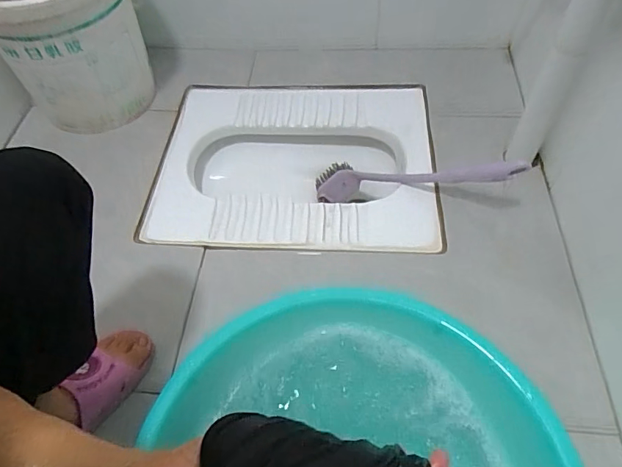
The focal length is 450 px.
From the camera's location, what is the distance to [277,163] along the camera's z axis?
1050 mm

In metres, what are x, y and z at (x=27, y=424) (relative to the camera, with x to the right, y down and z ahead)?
(-0.201, 0.135, 0.315)

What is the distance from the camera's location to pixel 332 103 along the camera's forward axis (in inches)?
40.74

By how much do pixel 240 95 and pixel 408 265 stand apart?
1.895 ft

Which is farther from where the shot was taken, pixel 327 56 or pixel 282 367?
pixel 327 56

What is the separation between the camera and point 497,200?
807 mm

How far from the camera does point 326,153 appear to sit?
1.025 m

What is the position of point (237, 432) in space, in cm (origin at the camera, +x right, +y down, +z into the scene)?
(-5.1, 13.6, 31.0)

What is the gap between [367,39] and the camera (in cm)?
111.5

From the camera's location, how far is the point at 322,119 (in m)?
1.056

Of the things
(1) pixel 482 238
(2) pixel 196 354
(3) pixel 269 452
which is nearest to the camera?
(3) pixel 269 452

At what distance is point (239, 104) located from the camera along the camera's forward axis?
3.370 ft

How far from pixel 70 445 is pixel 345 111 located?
2.883 ft

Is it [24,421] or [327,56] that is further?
[327,56]

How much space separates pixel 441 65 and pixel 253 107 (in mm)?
494

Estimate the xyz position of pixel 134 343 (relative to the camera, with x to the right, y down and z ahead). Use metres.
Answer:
(-0.263, 0.162, 0.662)

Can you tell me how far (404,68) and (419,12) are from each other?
0.479ft

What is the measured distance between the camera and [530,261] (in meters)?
0.742

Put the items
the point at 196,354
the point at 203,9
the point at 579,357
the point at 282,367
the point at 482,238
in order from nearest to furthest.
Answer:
the point at 196,354 → the point at 282,367 → the point at 579,357 → the point at 482,238 → the point at 203,9

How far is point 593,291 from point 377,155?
524mm

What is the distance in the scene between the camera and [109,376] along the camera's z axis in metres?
0.611

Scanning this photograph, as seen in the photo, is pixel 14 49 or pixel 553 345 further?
pixel 14 49

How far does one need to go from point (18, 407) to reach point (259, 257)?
1.576 ft
